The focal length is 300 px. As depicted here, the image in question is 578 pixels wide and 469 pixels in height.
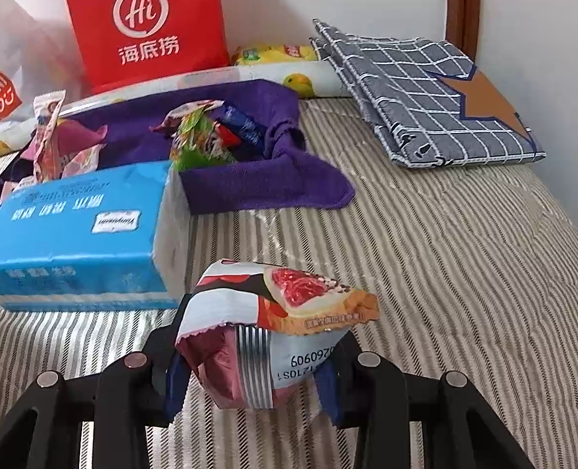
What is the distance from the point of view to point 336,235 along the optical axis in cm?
21.5

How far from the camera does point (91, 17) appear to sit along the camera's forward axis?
282 mm

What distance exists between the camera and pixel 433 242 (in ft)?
0.69

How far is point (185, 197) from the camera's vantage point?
0.677 feet

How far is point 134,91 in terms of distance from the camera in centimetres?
33.8

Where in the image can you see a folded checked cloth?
[423, 91]

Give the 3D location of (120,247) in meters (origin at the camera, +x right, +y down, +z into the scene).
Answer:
(-0.081, 0.007, 0.130)

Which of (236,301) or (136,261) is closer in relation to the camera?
(236,301)

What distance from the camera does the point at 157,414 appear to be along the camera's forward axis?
0.06 meters

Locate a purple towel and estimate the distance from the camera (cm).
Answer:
(256,184), 21.8 cm

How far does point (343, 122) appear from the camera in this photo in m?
0.35

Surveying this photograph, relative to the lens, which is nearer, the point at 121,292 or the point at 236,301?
the point at 236,301

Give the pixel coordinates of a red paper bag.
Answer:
(148, 13)

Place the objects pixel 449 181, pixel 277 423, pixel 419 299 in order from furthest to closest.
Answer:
pixel 449 181, pixel 419 299, pixel 277 423

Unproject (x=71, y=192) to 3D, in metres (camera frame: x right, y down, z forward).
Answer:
(-0.138, -0.026, 0.156)

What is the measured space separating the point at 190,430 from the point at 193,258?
0.12m

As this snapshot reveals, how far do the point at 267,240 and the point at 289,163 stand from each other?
0.06 m

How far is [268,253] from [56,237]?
0.13m

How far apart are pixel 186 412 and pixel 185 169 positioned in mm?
159

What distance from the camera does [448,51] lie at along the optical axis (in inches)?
15.28
